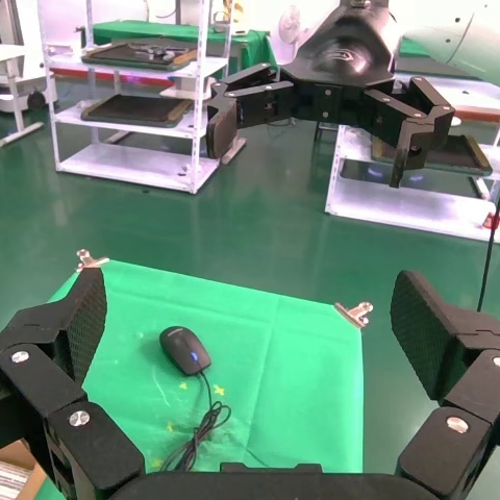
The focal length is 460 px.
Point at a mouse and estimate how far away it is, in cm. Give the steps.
Pixel: (184, 349)
Edge pixels: (168, 327), (200, 371)
Size in pixels = √((200 - 168)² + (371 - 327)²) = 54 px
True size ≈ 9.3 cm
Depth = focal length × true size / size in pixels = 460 × 9.3 / 54 = 79.2 cm
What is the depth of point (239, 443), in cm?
64.0
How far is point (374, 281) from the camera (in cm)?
199.9
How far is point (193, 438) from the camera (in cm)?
63.7
